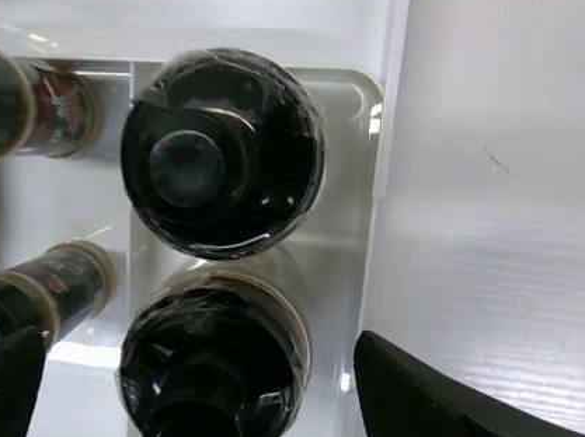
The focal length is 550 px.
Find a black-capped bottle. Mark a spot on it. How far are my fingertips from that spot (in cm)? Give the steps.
Where the fingertips would meet: at (197, 341), depth ≈ 14.9 cm
Black-capped bottle: at (223, 140), depth ≈ 12.4 cm
Ahead = object depth − fingertip depth = 12.4 − 14.9 = -2.5 cm
Right of the fingertips ≈ 0.7 cm
Down from the fingertips ≈ -4.8 cm
Distance = √(ahead² + right² + down²) = √((-2.5)² + 0.7² + (-4.8)²) = 5.5 cm
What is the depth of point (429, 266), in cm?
25.9
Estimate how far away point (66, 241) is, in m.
0.278
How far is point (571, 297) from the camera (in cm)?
25.3
